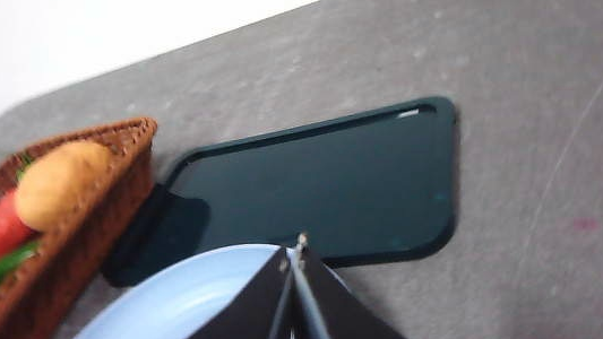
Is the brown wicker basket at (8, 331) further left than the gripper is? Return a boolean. true
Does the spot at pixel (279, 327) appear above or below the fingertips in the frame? below
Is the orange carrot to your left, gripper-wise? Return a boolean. true
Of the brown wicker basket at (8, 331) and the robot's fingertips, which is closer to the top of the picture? the robot's fingertips
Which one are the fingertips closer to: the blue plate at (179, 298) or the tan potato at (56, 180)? blue plate
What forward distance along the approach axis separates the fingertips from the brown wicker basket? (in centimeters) 15.4
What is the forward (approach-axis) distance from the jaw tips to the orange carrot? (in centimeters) 28.0
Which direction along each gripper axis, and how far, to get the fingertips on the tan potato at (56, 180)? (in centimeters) left by 19.2, down by 9.3 and forward by 27.8
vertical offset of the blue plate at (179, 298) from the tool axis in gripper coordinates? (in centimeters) down by 12.9
